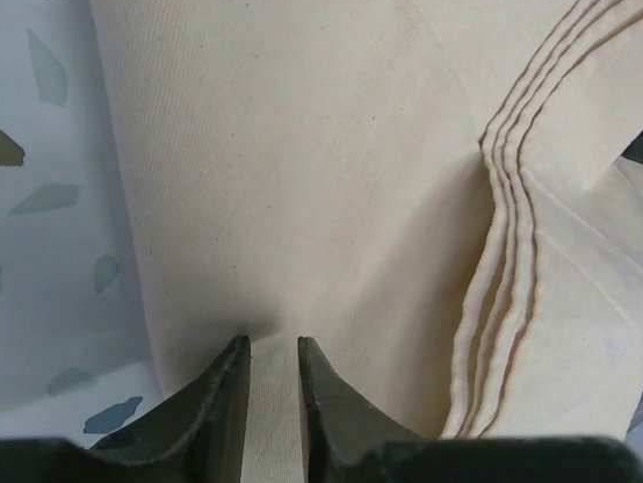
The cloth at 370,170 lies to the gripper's right.
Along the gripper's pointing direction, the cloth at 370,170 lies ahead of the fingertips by 39 millimeters.
